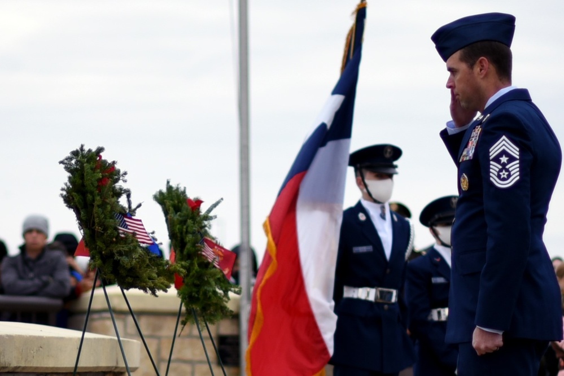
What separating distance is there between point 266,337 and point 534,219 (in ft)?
16.9

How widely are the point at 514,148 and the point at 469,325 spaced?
0.69 m

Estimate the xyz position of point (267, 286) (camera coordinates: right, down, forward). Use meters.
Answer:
(-0.10, 0.64, 11.66)

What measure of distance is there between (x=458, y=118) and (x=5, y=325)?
2.48m

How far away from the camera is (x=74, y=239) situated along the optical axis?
17.7 m

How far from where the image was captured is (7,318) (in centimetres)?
1474

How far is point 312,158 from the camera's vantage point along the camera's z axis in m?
12.4

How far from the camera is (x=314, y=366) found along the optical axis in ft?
37.7

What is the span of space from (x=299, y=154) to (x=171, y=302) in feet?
12.7

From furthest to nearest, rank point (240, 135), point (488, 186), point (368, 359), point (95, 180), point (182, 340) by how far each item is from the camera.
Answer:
point (240, 135), point (182, 340), point (368, 359), point (95, 180), point (488, 186)

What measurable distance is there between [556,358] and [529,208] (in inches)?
273

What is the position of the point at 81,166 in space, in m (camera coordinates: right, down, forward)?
(-0.88, -0.09, 7.92)

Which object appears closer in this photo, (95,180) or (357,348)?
(95,180)

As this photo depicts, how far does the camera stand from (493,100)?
663 centimetres

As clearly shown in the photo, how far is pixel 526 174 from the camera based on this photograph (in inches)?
245

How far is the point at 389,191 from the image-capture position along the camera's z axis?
12460 millimetres

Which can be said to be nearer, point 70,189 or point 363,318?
point 70,189

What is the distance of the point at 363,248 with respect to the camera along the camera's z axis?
12065 millimetres

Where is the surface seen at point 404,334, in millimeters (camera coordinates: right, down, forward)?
(827, 989, 12122)

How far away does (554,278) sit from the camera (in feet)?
21.5

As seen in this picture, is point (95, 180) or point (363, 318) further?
point (363, 318)

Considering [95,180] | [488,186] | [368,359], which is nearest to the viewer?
[488,186]

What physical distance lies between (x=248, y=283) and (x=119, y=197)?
9.62 m
